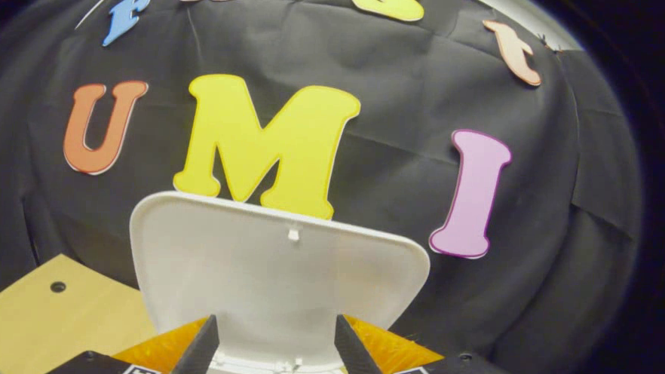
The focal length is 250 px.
### Is the spot at (292, 372) at less than 20 in from the camera? Reply YES or NO.
YES

### how far between the spot at (96, 209) and the spot at (459, 317)
(Unit: inches) Leave out the unit.
42.0

### Camera-to-spot at (96, 230) range? (Unit: inches) Leave out the unit.
15.8

### Which one is closer to the lens, the spot at (374, 281) or the spot at (96, 209), in this image?
spot at (374, 281)

### Find the real distance, not the image one, between the spot at (374, 281) and the spot at (307, 209). (Unit: inches) Leave out the unit.
13.5

### Determine whether the spot at (307, 209) is positioned at a distance of less than 30 in from the camera. Reply YES or NO.
YES

### Distance of the spot at (96, 230) relative to the spot at (95, 276)? (Unit: inches) Leave out the unit.
7.7

